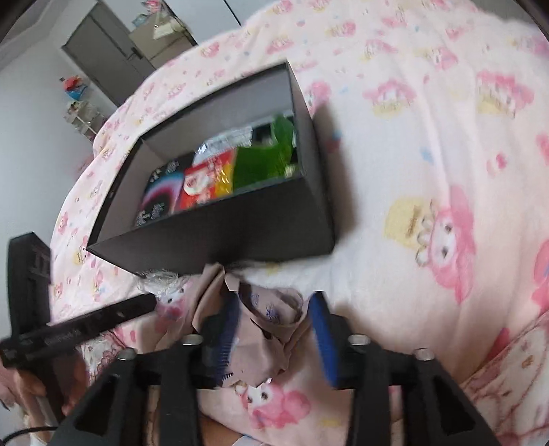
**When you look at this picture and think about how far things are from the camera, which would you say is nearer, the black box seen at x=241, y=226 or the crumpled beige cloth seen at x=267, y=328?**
The crumpled beige cloth

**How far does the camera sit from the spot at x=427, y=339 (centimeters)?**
Roughly 11.0 cm

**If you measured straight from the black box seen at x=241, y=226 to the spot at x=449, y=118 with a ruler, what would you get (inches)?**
Roughly 9.0 in

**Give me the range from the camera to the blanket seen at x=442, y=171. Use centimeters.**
Roughly 15.0 cm

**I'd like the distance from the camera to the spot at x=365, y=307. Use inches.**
Roughly 5.7 in

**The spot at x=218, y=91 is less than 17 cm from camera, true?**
No

